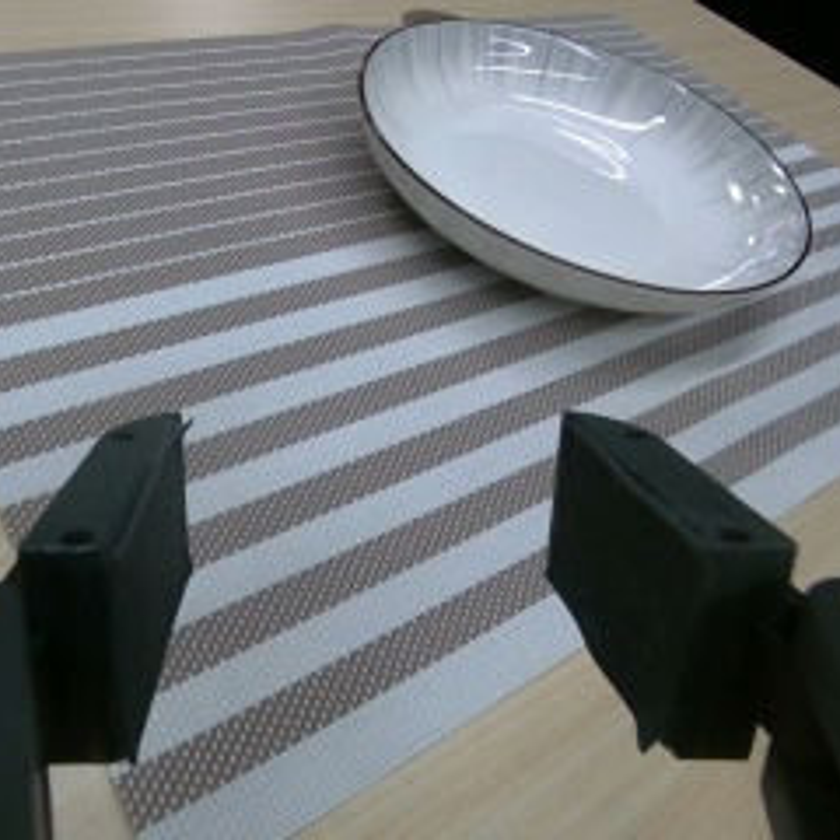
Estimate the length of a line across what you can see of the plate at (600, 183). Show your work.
Real size ≈ 17.4 cm
Opposite edges: (363, 93), (804, 254)
Size in the image = √((804 − 363)² + (254 − 93)²) = 469 px
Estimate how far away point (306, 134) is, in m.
0.315
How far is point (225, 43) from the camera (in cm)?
35.2
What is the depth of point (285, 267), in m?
0.258
